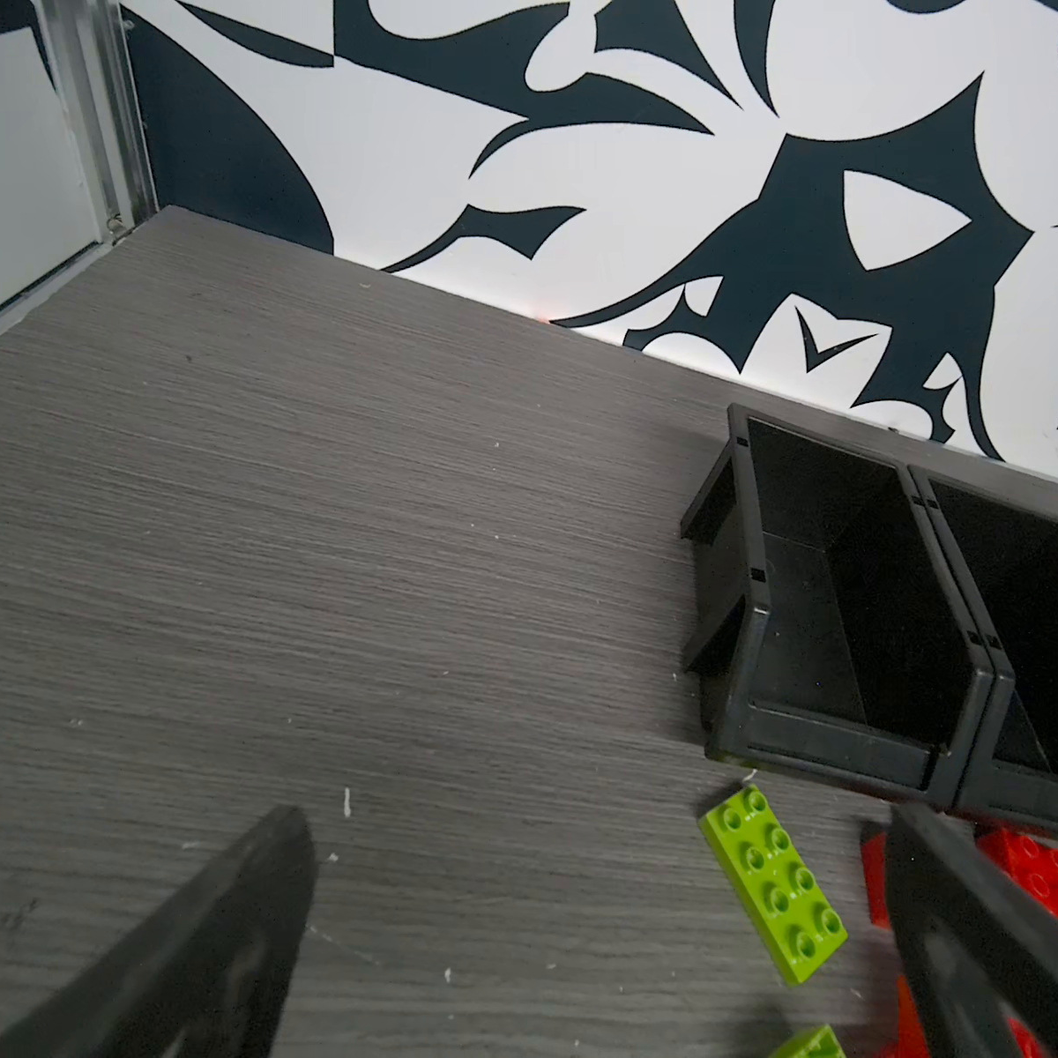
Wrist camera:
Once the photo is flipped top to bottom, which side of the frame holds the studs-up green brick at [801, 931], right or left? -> right
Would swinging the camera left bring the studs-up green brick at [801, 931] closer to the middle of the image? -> no
